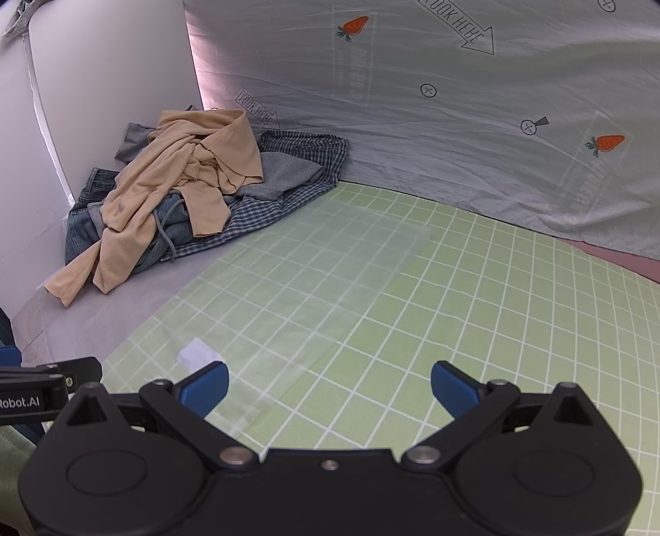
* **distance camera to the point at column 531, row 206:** 18.8in
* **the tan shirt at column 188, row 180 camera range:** 20.5in
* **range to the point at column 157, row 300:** 16.5in
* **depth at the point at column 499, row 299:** 14.7in
